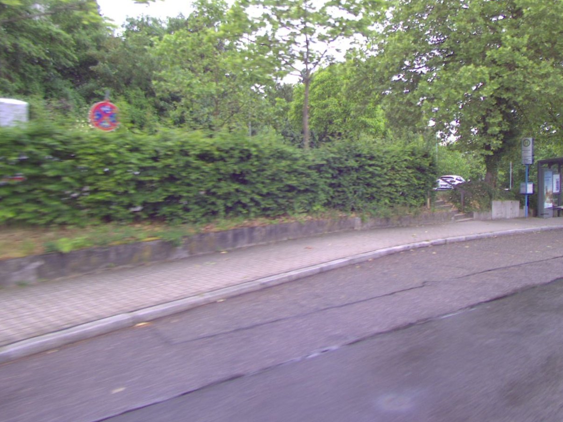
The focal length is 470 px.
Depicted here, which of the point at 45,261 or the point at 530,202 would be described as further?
the point at 530,202

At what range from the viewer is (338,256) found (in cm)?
872

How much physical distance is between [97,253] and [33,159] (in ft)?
5.47

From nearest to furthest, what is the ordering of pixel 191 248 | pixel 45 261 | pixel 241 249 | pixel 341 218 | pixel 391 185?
1. pixel 45 261
2. pixel 191 248
3. pixel 241 249
4. pixel 341 218
5. pixel 391 185

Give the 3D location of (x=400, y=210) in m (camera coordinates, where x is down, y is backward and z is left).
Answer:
(-0.02, -14.20, -3.68)

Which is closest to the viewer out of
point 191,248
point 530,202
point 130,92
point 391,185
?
point 191,248

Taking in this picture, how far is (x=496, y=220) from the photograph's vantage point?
17421mm

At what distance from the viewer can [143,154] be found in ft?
26.9

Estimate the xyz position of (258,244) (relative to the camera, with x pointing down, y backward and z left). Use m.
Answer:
(0.65, -9.61, 0.46)

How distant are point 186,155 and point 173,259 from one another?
218cm

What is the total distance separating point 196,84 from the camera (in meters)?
20.2

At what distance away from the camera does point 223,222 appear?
9.30m

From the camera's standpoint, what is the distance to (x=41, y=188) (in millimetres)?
7363

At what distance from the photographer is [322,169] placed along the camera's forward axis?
12257 millimetres

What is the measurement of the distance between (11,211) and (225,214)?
4115 millimetres

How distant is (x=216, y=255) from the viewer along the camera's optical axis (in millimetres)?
8436

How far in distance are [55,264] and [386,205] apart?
10.3m

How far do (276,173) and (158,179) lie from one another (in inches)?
106

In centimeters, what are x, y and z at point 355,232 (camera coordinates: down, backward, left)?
(53, -1190, -191)

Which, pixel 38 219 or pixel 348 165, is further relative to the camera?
pixel 348 165

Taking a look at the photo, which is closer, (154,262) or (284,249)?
(154,262)

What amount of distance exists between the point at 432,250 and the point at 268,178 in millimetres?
3950

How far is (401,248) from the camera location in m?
10.2
